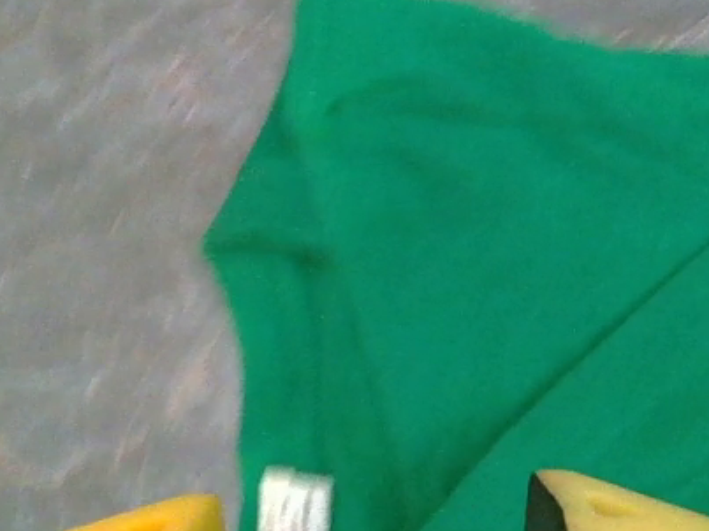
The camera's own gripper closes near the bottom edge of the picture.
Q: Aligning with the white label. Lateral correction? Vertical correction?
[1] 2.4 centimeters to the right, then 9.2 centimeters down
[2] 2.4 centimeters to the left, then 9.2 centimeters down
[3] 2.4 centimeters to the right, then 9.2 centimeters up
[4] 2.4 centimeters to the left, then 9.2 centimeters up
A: 2
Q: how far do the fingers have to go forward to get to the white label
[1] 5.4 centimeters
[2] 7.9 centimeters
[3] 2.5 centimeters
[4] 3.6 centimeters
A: 2
